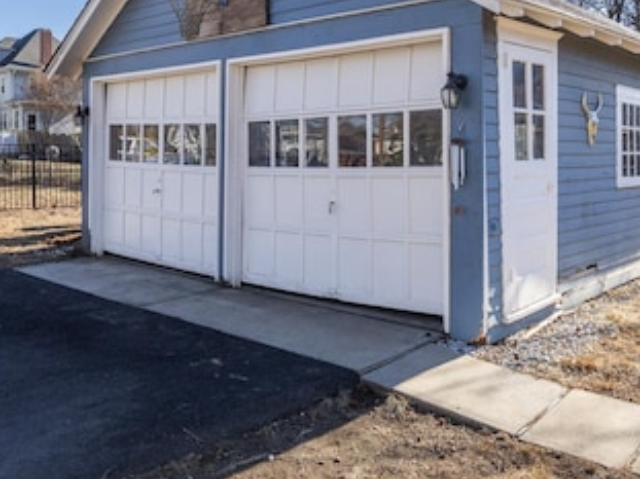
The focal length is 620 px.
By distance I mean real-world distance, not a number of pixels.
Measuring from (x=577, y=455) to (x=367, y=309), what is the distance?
2.76 meters

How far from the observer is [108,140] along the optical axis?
347 inches

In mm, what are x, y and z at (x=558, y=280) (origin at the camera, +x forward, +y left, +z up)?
(5751, -2251, -376)

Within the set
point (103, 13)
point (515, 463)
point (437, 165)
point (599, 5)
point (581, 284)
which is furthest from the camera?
point (599, 5)

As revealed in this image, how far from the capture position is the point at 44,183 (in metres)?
18.7

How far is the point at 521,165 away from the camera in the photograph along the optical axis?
5.05 m

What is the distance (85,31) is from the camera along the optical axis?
326 inches

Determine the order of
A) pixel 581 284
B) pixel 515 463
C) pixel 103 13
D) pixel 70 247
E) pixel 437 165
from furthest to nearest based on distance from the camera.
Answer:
1. pixel 70 247
2. pixel 103 13
3. pixel 581 284
4. pixel 437 165
5. pixel 515 463

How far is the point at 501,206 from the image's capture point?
15.8ft

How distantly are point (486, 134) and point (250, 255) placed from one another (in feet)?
10.2

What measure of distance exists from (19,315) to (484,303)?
13.9 ft

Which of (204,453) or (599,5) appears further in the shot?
(599,5)

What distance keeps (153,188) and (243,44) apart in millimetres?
2473

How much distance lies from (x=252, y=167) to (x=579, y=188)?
337cm

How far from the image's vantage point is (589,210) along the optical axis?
621cm

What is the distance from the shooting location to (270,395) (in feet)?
13.6

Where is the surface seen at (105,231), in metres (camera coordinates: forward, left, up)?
(8.94, 2.89, 0.16)

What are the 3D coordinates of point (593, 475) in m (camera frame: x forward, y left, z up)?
(3.07, -1.34, -1.14)

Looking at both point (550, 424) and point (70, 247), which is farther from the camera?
point (70, 247)

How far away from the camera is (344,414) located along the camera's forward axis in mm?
3960

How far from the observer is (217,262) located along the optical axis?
7.03 meters

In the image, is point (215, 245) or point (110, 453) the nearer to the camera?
point (110, 453)

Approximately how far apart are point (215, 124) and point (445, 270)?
132 inches
